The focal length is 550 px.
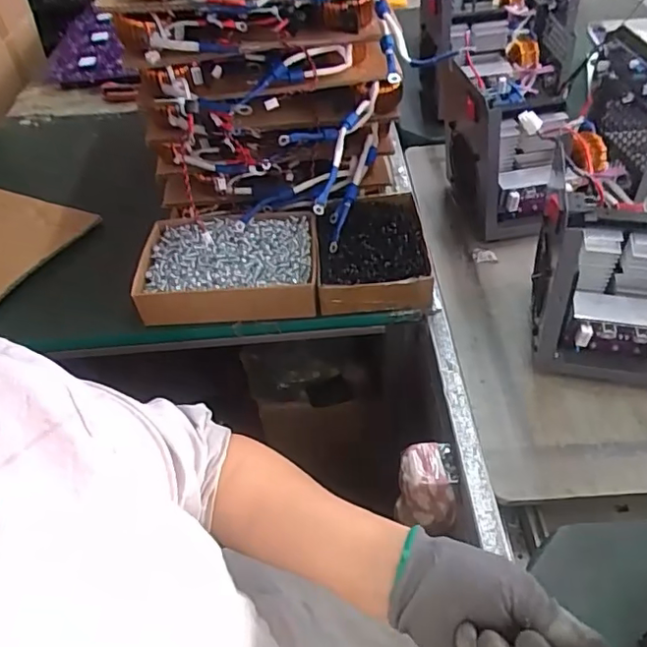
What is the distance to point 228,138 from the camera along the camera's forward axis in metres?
0.638

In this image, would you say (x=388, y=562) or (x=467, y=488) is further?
(x=467, y=488)

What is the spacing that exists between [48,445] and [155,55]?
1.575 feet

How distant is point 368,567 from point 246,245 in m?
0.427

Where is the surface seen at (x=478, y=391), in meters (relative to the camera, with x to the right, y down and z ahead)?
(0.157, 0.069, 0.560)

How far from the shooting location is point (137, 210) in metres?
1.131

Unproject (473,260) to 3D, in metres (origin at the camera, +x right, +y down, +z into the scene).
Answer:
(0.189, -0.080, 0.699)

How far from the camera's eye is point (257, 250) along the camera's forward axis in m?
0.679

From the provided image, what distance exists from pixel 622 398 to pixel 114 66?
1066 millimetres

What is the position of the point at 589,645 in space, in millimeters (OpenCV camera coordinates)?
(161, 194, 334)

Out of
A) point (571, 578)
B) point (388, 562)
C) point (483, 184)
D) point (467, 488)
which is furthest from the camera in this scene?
point (483, 184)

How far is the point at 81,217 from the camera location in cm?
79.7

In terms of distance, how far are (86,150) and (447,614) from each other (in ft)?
3.372

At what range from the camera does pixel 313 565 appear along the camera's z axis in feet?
1.290

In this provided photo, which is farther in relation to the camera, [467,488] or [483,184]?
[483,184]

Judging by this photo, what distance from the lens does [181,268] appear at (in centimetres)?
66.6

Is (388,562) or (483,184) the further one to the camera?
(483,184)

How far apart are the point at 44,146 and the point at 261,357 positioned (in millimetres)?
604

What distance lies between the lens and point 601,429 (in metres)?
0.524

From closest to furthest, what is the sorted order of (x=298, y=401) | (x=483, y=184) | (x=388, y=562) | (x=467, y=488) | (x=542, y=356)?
(x=388, y=562)
(x=467, y=488)
(x=542, y=356)
(x=483, y=184)
(x=298, y=401)

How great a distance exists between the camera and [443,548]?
1.203ft

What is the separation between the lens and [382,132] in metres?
0.702

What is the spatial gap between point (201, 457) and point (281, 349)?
0.468m
